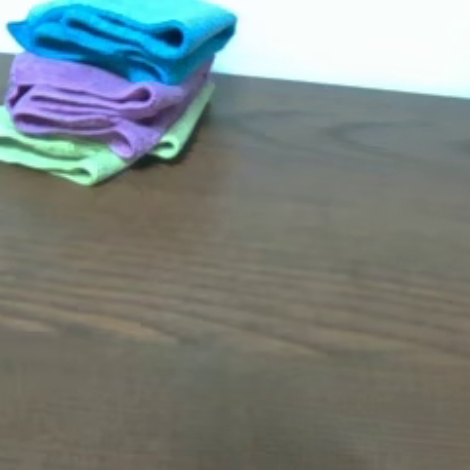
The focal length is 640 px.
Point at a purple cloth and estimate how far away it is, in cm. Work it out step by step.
Pixel: (67, 100)
Opposite edges: (6, 101), (181, 113)
Span in pixels = sqrt((181 - 6)**2 + (113 - 101)**2) = 175 px
Physical span ~ 11.7 cm
Depth = focal length * physical span / span in pixels = 640 * 11.7 / 175 = 42.8 cm
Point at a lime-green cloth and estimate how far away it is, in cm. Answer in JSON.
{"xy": [80, 160], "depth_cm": 42.1}
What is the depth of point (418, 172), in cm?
48.1
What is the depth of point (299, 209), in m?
0.428
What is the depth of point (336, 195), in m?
0.446
